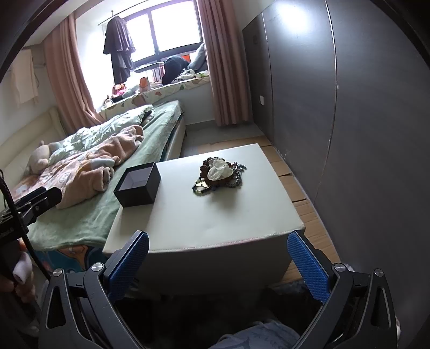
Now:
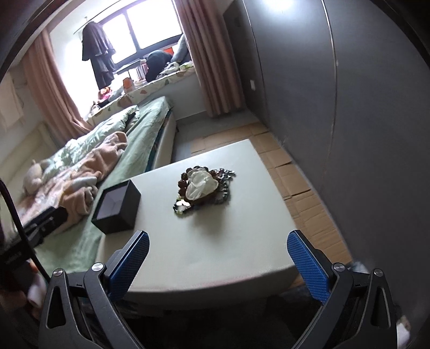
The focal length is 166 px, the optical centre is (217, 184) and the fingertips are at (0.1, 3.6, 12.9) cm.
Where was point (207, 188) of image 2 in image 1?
[225, 173]
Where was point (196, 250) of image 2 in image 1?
[213, 219]
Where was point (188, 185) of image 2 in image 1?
[209, 169]
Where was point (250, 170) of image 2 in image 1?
[258, 167]
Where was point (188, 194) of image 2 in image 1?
[209, 175]
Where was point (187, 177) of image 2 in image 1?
[208, 164]
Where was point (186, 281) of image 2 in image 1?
[203, 242]
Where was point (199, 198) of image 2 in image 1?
[217, 180]
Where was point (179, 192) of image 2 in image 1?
[200, 174]
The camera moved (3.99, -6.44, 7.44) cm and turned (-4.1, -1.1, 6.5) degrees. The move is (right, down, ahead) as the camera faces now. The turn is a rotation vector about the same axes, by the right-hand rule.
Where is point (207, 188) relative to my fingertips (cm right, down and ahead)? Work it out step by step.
In image 1: (225, 173)
Lens distortion: small
Corrected for the turn = (225, 173) rotated by (4.1, 1.1, -6.5) degrees = (226, 160)
Shift in y = 160 − 188 = -28 px
Pixels from centre = 160 − 184 = -24 px
Depth = (focal length × move down − pixels from centre × move ahead) ÷ shift = (166 × (-6.44) − (-24) × 7.44) ÷ (-28) = (-1069.04 − (-178.56)) ÷ (-28) = -890.48 ÷ (-28) = 31.8 cm
Right of the camera = (x − centre x) × depth ÷ focal length = (207 − 217) × 31.8 ÷ 166 = -1.9 cm
Down from the camera = (y − centre y) × depth ÷ focal length = (188 − 184) × 31.8 ÷ 166 = 0.8 cm
Offset = (right, down, depth) − fingertips = (-1.9, 0.8, 31.8) − (0.1, 3.6, 12.9) = (-2.0, -2.8, 18.9) cm
Between the fingers? no
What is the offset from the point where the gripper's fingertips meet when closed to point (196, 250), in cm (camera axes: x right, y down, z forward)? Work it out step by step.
In image 1: (213, 219)
Lens distortion: too large to triangulate
Depth ≈ 26.6 cm
Right of the camera ≈ -3.5 cm
Down from the camera ≈ 11.1 cm
Offset = (right, down, depth) − fingertips = (-3.5, 11.1, 26.6) − (0.1, 3.6, 12.9) = (-3.6, 7.5, 13.7) cm
Between the fingers? no
